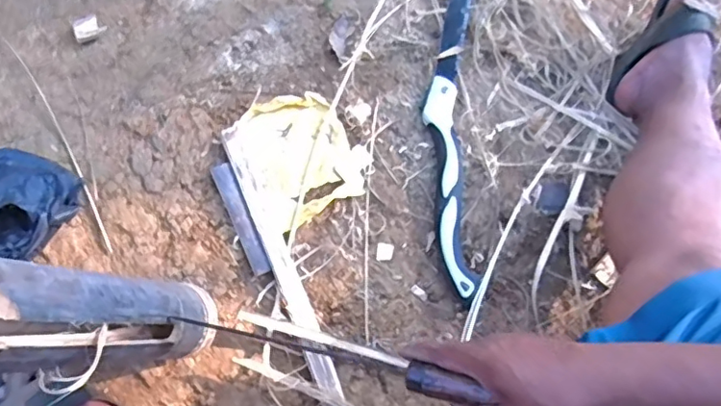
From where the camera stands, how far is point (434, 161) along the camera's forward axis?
0.83 meters

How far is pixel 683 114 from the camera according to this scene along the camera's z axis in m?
0.80

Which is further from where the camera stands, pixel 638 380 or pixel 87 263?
pixel 87 263

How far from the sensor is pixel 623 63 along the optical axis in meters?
0.91

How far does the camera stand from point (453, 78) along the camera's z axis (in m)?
0.89

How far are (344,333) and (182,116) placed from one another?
394 millimetres

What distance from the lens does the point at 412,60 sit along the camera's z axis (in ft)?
2.95

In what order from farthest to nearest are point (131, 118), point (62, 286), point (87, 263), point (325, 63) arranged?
point (325, 63)
point (131, 118)
point (87, 263)
point (62, 286)

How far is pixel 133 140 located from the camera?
2.575 feet

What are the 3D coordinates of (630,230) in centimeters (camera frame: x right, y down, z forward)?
(31.0, 3.2, 69.4)

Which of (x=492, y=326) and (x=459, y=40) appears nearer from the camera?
(x=492, y=326)

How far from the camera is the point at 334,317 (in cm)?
74.8

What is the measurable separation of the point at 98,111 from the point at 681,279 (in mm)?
760

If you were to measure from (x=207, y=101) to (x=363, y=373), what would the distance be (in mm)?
458

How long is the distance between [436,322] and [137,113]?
524mm

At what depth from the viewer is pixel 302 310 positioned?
72.6 centimetres

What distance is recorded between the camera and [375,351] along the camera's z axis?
28.21 inches

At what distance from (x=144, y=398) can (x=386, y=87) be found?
0.56 meters

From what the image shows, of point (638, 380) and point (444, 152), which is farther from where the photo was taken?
point (444, 152)

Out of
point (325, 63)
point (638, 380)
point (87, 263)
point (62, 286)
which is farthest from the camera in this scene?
point (325, 63)

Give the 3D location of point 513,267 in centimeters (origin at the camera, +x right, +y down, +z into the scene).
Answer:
(20.8, 8.9, 80.5)

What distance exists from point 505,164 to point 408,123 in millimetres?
152

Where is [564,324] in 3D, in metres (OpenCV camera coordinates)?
(0.271, 0.163, 0.792)
